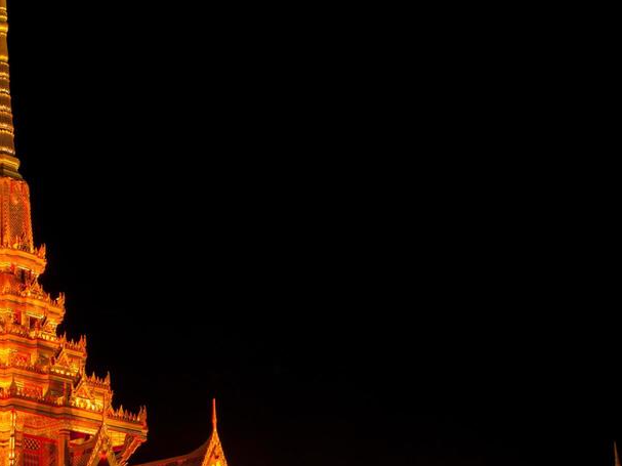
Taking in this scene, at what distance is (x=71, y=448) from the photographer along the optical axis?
42137 mm

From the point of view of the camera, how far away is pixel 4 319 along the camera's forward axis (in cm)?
4279

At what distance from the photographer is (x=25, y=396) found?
1614 inches

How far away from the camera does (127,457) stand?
43934 mm

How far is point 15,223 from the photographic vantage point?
45.0 meters

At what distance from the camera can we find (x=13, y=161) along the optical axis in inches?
1831

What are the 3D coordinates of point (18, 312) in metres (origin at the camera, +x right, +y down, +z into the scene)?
(-8.83, 2.41, 43.35)

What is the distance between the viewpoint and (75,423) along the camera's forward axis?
41.9m

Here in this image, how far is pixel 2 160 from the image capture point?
46168 mm

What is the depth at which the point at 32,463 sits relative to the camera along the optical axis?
41.3 metres
